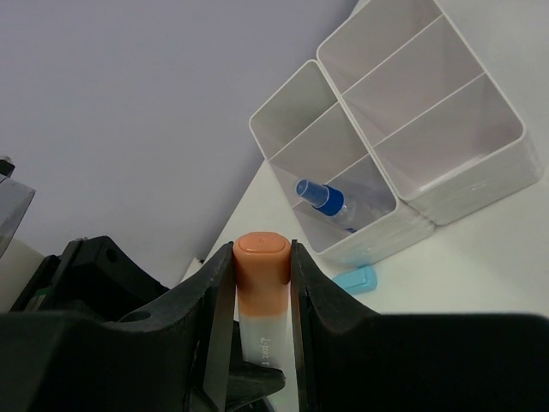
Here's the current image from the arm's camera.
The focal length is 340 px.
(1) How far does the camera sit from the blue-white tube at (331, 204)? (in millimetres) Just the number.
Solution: 272
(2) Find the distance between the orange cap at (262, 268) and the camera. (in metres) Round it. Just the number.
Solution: 0.13
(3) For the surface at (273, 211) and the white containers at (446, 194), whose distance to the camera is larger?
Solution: surface at (273, 211)
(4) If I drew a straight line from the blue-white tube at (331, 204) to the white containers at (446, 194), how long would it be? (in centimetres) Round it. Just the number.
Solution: 9
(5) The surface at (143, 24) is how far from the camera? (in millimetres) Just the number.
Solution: 418
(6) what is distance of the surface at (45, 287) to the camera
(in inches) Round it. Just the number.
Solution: 6
